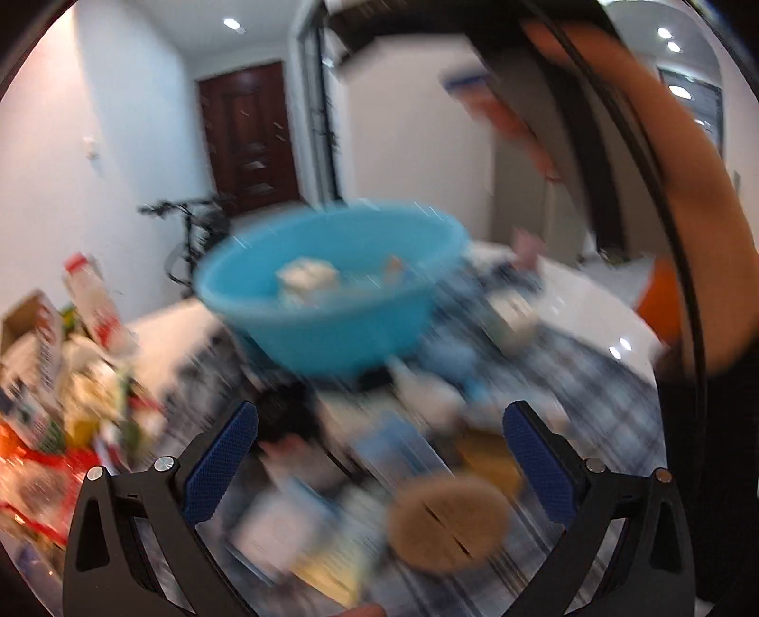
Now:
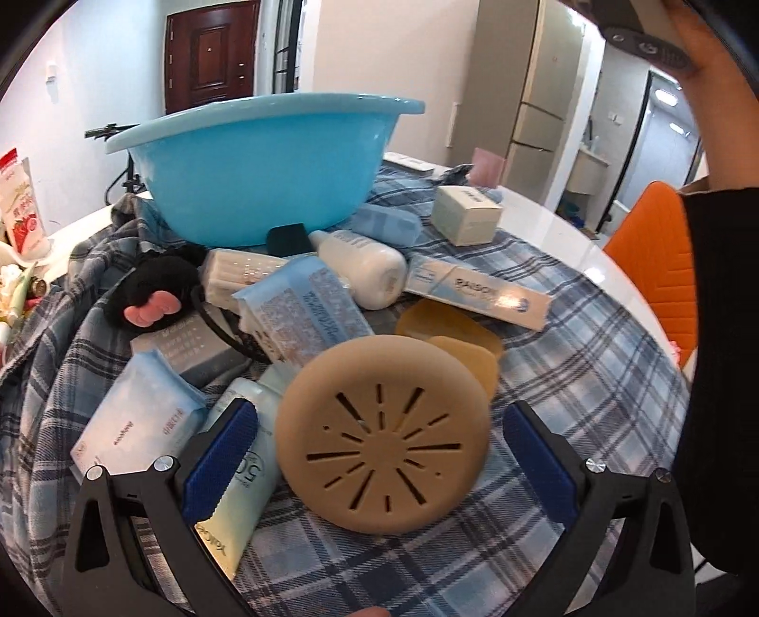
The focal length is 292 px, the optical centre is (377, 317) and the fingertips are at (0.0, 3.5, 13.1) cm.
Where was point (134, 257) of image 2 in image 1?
[240, 384]
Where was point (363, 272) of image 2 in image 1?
[433, 413]
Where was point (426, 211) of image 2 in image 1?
[477, 318]
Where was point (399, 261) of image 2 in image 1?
[459, 400]
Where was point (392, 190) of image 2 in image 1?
[448, 299]
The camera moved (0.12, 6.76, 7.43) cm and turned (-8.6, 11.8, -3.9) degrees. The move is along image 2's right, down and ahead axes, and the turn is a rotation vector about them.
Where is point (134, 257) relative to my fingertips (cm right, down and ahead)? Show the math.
Same point in image 1: (240, 384)
Lens distortion: too large to triangulate
Depth by eye ≈ 17.8 cm
Right of the camera ≈ -20.5 cm
Down from the camera ≈ -5.0 cm
From the fingertips = (right, down, depth) − fingertips = (-20.5, -5.0, 17.8) − (0.0, 3.5, 13.1) = (-20.5, -8.5, 4.7) cm
Between the fingers? no
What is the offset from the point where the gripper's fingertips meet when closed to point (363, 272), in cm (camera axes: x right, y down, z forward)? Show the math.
Same point in image 1: (433, 413)
Lens distortion: small
With the camera's turn undone = (433, 413) rotated by (8.6, -11.8, 3.9) degrees = (366, 367)
Parallax in y = 367 − 272 = 95 px
Pixels from centre = 367 − 317 = 50 px
Depth = (focal length × move down − pixels from centre × move ahead) / parallax = (292 × 6.76 − 50 × 7.43) / 95 = (1973.92 − 371.5) / 95 = 1602.42 / 95 = 16.9 cm
Right of the camera = (x − centre x) × depth / focal length = (363 − 377) × 16.9 / 292 = -0.8 cm
Down from the camera = (y − centre y) × depth / focal length = (272 − 317) × 16.9 / 292 = -2.6 cm
From the fingertips = (right, down, depth) − fingertips = (-0.8, -2.6, 16.9) − (0.0, 3.5, 13.1) = (-0.8, -6.1, 3.8) cm
Between the fingers? no
